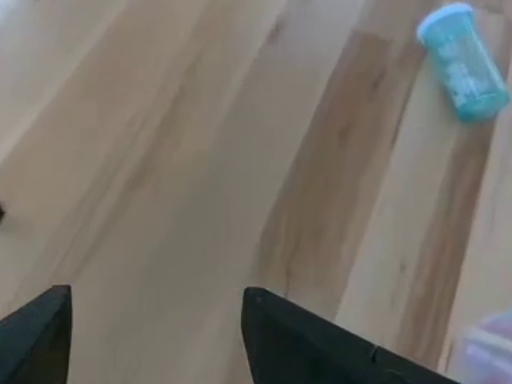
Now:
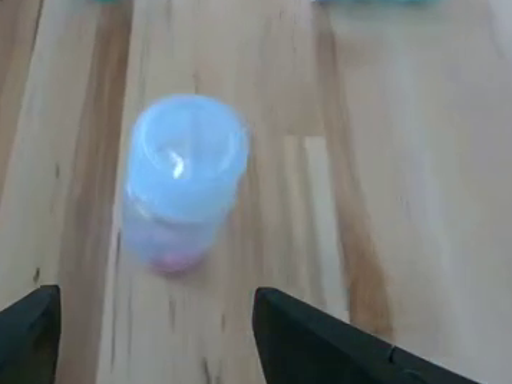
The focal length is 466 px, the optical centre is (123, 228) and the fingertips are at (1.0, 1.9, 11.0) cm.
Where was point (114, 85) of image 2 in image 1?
[464, 205]
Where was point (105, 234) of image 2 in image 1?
[439, 340]
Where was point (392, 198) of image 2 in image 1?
out of view
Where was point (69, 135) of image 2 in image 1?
[417, 238]
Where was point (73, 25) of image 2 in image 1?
[431, 140]
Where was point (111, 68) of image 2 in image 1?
[463, 188]
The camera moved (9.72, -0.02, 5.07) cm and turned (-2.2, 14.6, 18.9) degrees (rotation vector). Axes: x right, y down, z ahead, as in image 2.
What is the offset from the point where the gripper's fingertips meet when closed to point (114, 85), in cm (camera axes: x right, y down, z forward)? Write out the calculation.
Match in image 1: (464, 205)
Lens distortion: small
With the camera's turn undone = (464, 205) rotated by (2.2, -14.6, -18.9) degrees = (286, 113)
Shift in x = 286 - 114 = 172 px
Pixels from centre = 286 - 123 = 163 px
Depth = (focal length · move right - pixels from centre · move ahead) / shift = (466 · 9.72 - 163 · 5.07) / 172 = (4529.52 - 826.41) / 172 = 3703.11 / 172 = 21.5 cm
Right of the camera = (x - centre x) · depth / focal length = (114 - 123) · 21.5 / 466 = -0.4 cm
Down from the camera = (y - centre y) · depth / focal length = (85 - 228) · 21.5 / 466 = -6.6 cm
Offset = (right, down, depth) - fingertips = (-0.4, -6.6, 21.5) - (1.0, 1.9, 11.0) = (-1.4, -8.5, 10.5) cm
Is that point where the fingertips would close? no
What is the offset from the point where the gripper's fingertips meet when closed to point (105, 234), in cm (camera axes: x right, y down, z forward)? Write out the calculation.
Match in image 1: (439, 340)
Lens distortion: small
With the camera's turn undone = (439, 340) rotated by (2.2, -14.6, -18.9) degrees = (302, 232)
Shift in x = 302 - 105 = 197 px
Pixels from centre = 302 - 123 = 179 px
Depth = (focal length · move right - pixels from centre · move ahead) / shift = (466 · 9.72 - 179 · 5.07) / 197 = (4529.52 - 907.53) / 197 = 3621.99 / 197 = 18.4 cm
Right of the camera = (x - centre x) · depth / focal length = (105 - 123) · 18.4 / 466 = -0.7 cm
Down from the camera = (y - centre y) · depth / focal length = (234 - 228) · 18.4 / 466 = 0.2 cm
Offset = (right, down, depth) - fingertips = (-0.7, 0.2, 18.4) - (1.0, 1.9, 11.0) = (-1.7, -1.7, 7.4) cm
Is that point where the fingertips would close? no
